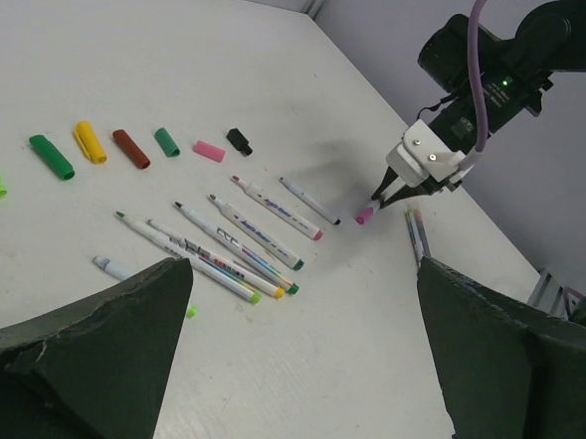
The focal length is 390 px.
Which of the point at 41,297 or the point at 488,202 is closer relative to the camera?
the point at 41,297

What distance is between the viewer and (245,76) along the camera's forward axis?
551mm

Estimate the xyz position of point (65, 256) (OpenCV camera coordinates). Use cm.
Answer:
(-16.0, 2.6, 27.6)

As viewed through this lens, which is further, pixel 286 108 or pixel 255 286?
pixel 286 108

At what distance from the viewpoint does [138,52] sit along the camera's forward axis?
1.508 feet

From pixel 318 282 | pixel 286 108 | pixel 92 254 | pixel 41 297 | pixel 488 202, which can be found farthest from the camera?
pixel 488 202

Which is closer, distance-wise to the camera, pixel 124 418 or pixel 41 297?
pixel 124 418

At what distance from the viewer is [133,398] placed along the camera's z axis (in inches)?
4.08

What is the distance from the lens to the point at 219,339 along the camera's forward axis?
298 millimetres

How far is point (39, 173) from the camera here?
304 millimetres

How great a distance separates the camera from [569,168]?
0.634 m

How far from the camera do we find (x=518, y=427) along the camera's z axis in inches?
3.03

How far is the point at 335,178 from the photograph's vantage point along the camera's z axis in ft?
1.683

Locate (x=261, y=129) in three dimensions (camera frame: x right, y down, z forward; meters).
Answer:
(-0.040, -0.113, 0.493)

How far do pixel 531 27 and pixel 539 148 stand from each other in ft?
1.193

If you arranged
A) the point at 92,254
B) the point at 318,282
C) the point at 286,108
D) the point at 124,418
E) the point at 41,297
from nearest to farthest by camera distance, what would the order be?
the point at 124,418
the point at 41,297
the point at 92,254
the point at 318,282
the point at 286,108

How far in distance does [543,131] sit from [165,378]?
2.382 ft

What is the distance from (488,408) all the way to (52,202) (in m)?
0.312

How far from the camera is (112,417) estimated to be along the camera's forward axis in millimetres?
93

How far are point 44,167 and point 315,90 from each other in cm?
43.8

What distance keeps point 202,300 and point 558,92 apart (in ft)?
2.137

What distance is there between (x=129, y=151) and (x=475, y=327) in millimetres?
335

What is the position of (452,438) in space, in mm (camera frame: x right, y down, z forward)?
(147, 203, 354)
